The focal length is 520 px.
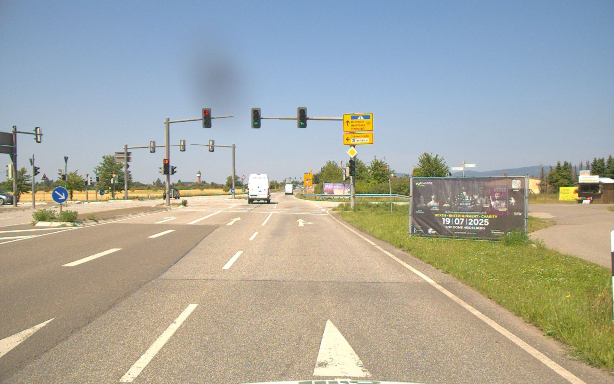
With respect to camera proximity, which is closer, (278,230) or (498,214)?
(498,214)

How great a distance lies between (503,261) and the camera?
34.0ft

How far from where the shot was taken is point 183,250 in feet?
42.1

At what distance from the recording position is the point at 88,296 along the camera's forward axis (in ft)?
23.9

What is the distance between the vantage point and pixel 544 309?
5974 mm

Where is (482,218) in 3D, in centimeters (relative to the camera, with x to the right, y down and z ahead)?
(508, 84, 1539)

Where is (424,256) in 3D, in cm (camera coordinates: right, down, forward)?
(257, 147, 1180)

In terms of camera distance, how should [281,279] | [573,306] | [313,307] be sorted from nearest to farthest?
[573,306] < [313,307] < [281,279]

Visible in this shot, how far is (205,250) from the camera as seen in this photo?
510 inches

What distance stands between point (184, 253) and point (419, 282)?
6.10 meters

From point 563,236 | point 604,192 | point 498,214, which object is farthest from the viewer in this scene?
point 604,192

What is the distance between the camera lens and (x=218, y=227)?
20550mm

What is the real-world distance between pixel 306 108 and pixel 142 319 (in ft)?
101

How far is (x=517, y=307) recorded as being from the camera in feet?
22.0

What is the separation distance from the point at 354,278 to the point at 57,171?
51347 millimetres

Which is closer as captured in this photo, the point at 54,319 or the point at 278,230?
the point at 54,319

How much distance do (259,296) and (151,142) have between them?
2352 inches

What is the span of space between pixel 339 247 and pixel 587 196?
5102cm

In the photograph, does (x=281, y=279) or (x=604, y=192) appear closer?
(x=281, y=279)

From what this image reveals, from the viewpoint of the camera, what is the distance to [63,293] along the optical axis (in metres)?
7.51

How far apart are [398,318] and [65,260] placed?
7645 millimetres

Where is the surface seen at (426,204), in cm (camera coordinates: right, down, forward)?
(359, 47, 1622)

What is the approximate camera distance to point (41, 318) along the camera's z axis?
6.15m
